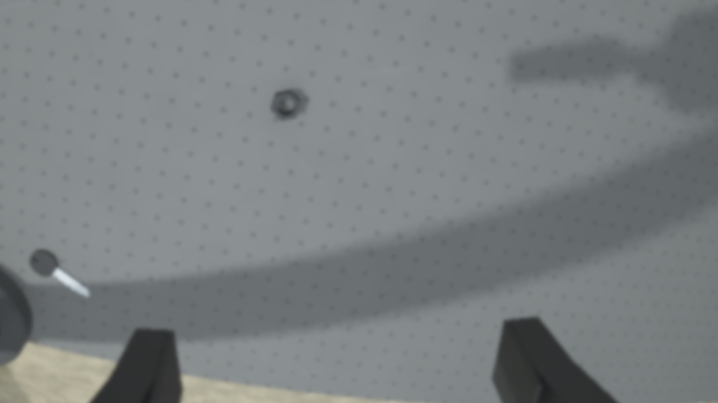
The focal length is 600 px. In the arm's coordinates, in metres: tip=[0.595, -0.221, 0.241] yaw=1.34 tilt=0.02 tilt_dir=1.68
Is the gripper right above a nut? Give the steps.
Nut: at (285, 96)
Spot straight below the gripper: (301, 93)
Error right in the image: about -0.009 m
Error up in the image: about 0.001 m
Image right, in the arm's axes = (cos(yaw), sin(yaw)) = (cos(1.34), sin(1.34)) = (0.229, 0.973)
Image up, in the arm's axes = (-sin(yaw), cos(yaw)) = (-0.973, 0.229)
Move = error right * image right + error up * image up = -0.009 * (0.229, 0.973) + 0.001 * (-0.973, 0.229) = (-0.003, -0.009) m
Target = tip + move = (0.595, -0.221) + (-0.003, -0.009) = (0.592, -0.230) m
Distance to move = sqrt((-0.003)^2 + (-0.009)^2) = 0.009 m
Lined up (within 0.02 m)? 0.009 < 0.02, so yes
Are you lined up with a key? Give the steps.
Key: at (51, 267)
Spot straight below the gripper: (301, 93)
Error right in the image: about -0.176 m
Error up in the image: about -0.118 m
Image right, in the arm's axes = (cos(yaw), sin(yaw)) = (cos(1.34), sin(1.34)) = (0.229, 0.973)
Image up, in the arm's axes = (-sin(yaw), cos(yaw)) = (-0.973, 0.229)
Move = error right * image right + error up * image up = -0.176 * (0.229, 0.973) + (-0.118) * (-0.973, 0.229) = (0.075, -0.198) m
Target = tip + move = (0.595, -0.221) + (0.075, -0.198) = (0.670, -0.419) m
Distance to move = sqrt(0.075^2 + (-0.198)^2) = 0.212 m
Lined up (within 0.02 m)? 0.212 >= 0.02, so no
